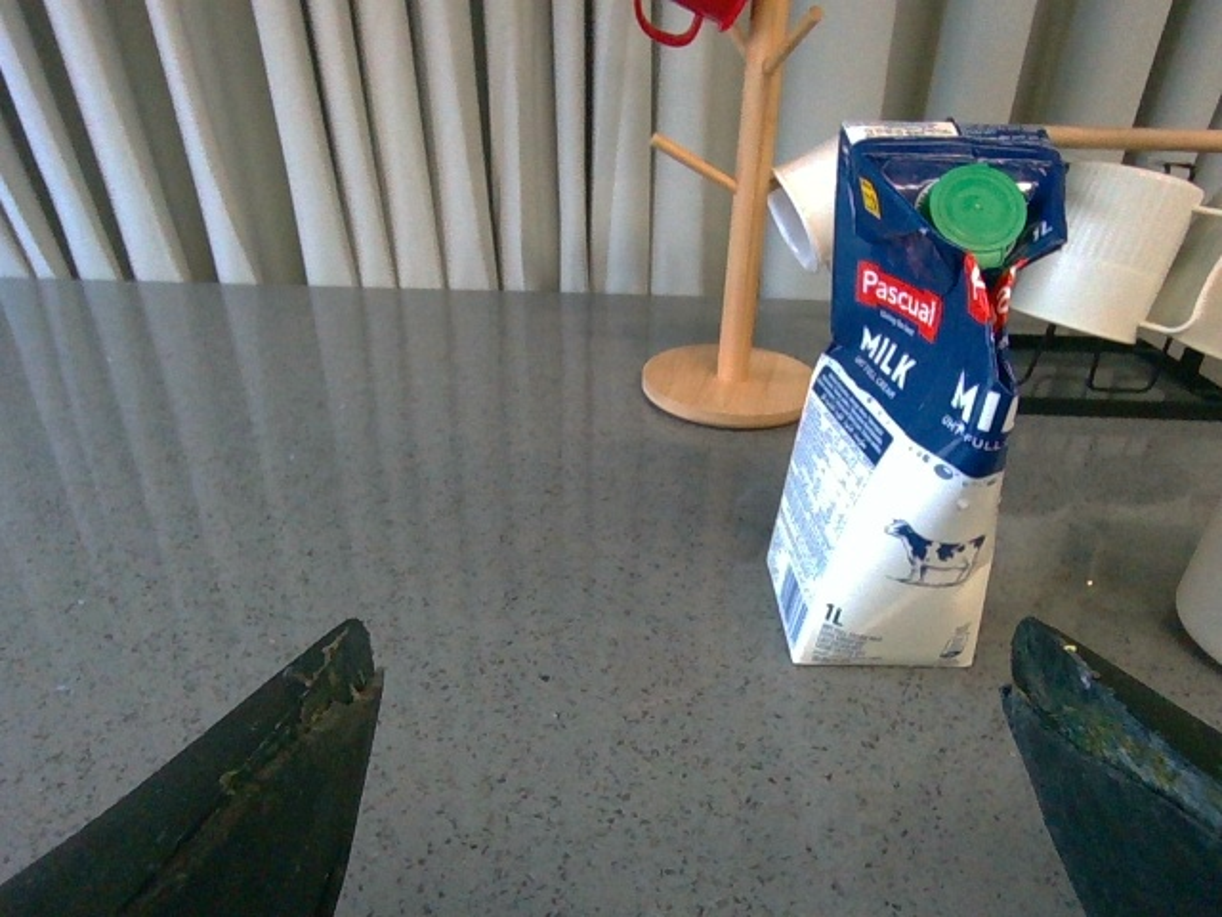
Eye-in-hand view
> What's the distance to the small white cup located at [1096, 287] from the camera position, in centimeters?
46.2
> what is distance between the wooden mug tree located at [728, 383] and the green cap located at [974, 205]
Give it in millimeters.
297
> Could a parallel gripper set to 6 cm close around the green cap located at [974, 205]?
yes
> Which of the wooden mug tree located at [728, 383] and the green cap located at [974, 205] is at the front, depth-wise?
green cap
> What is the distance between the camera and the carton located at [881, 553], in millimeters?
266
